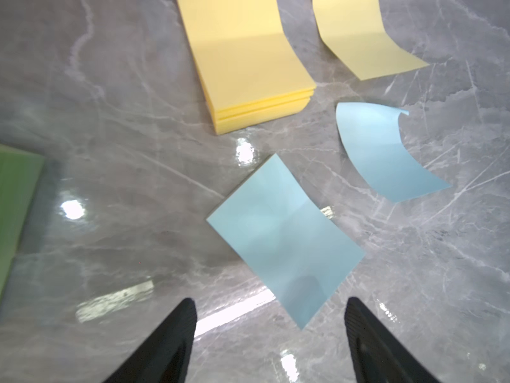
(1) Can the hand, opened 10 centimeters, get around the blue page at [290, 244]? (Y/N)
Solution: Y
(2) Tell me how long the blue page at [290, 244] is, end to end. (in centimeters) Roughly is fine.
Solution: 7
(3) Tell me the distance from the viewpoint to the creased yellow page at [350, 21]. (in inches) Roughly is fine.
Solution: 5
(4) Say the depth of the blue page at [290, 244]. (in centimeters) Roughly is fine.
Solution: 13
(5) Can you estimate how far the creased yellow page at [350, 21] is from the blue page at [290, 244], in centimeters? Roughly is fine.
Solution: 14
